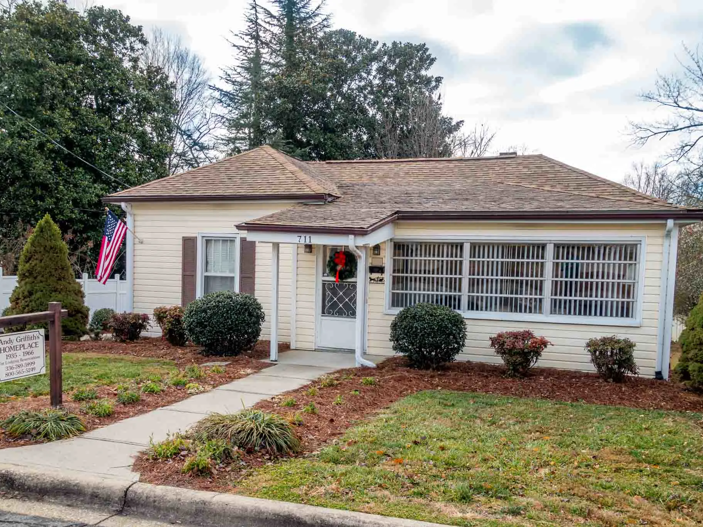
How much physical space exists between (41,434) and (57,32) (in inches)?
682

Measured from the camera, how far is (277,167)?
504 inches

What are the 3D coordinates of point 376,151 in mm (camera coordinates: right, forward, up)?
(1231, 27702, 5565)

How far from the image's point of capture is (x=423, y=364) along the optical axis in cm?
953

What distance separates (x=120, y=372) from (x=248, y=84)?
22540 mm

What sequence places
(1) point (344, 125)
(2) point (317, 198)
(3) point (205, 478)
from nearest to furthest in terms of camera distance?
1. (3) point (205, 478)
2. (2) point (317, 198)
3. (1) point (344, 125)

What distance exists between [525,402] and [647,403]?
169 cm

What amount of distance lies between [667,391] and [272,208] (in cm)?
776

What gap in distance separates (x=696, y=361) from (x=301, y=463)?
622 cm

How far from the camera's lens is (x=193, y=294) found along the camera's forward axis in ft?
39.9

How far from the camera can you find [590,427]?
6211 millimetres

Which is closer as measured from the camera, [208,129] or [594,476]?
[594,476]

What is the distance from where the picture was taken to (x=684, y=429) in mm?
6211

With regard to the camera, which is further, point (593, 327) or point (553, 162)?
point (553, 162)

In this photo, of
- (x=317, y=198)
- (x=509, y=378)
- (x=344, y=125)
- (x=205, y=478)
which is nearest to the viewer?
(x=205, y=478)

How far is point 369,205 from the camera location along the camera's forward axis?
11.1 metres

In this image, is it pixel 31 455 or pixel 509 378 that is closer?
pixel 31 455

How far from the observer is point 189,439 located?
17.2ft

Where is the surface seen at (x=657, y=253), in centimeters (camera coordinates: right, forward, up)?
(510, 938, 16)

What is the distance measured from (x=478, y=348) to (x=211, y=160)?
23481 millimetres

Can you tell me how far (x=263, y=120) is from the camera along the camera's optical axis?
2579cm

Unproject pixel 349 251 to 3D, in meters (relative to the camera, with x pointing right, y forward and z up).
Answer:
(-0.04, 10.76, 0.23)

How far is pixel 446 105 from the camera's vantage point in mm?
29491
